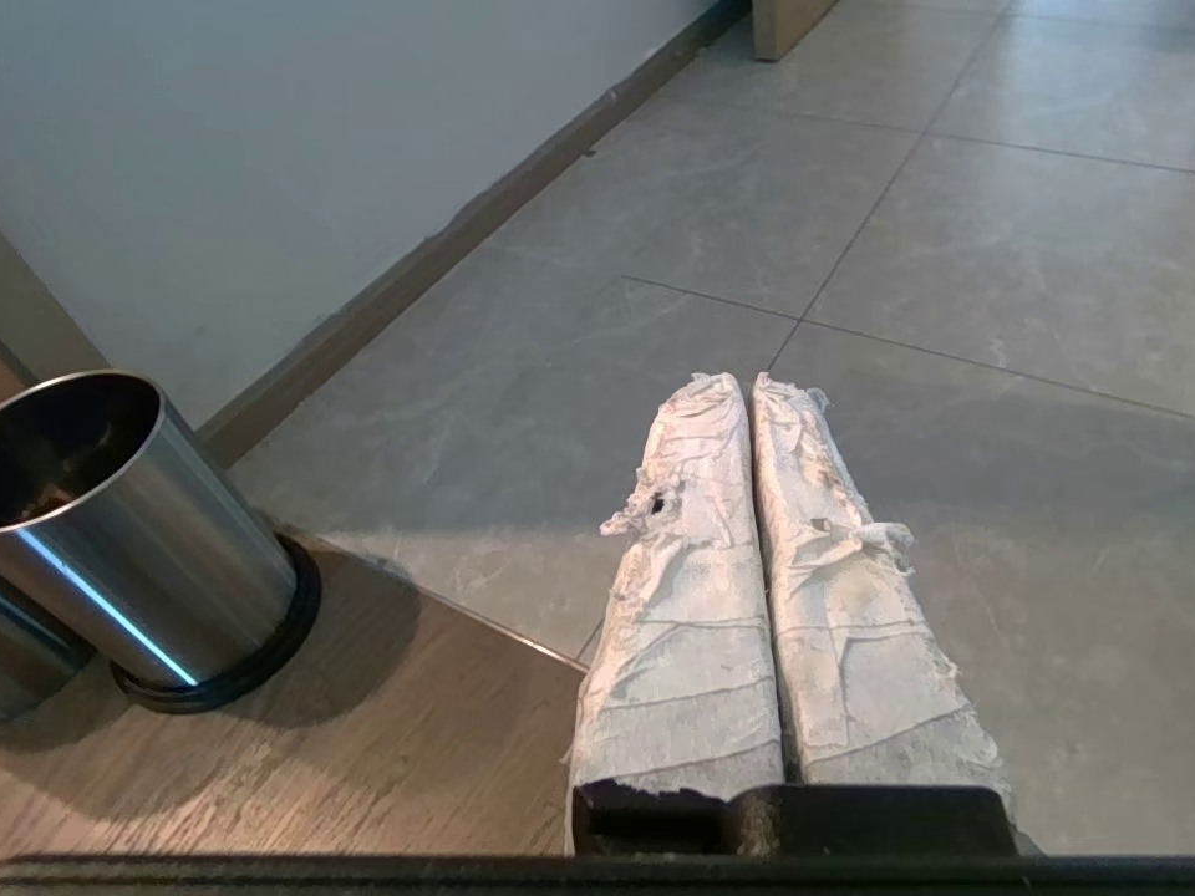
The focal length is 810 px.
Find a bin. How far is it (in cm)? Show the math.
Location: (208, 595)
Opposite edges: (60, 618), (204, 456)
Size in pixels = √((204 − 60)² + (618 − 456)²) = 217 px
Physical size ≈ 18.9 cm
Depth = focal length × physical size ÷ size in pixels = 810 × 18.9 ÷ 217 = 70.5 cm
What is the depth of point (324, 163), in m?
1.082
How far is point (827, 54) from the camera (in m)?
1.798
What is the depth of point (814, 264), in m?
1.266
